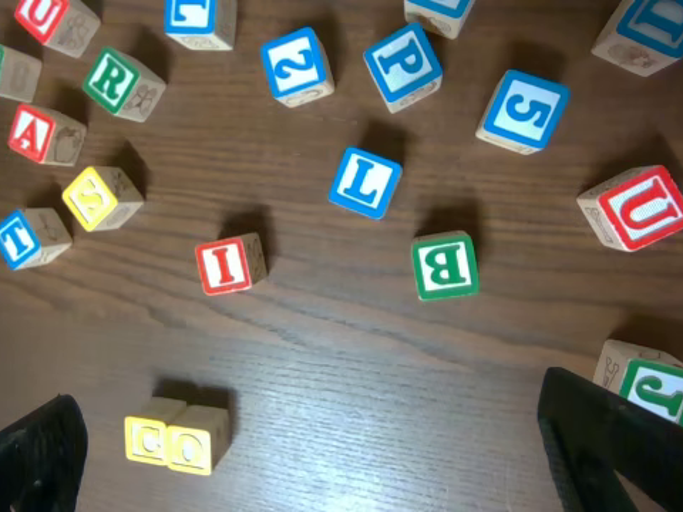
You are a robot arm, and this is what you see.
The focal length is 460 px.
Is it point 22,300 or point 582,171 that's farther from the camera? point 22,300
how far apart point 135,192 and point 618,96 around 278 mm
How far is point 273,251 from me, looking through this camera? around 283 mm
In this picture, how far from the camera is point 60,128? around 269 mm
How far back from the lens is point 7,245? around 279 mm
Can you tell how far point 135,192 is from the camera? around 289 mm
How far away does point 618,96 sit from the point where this was shot? around 244 mm
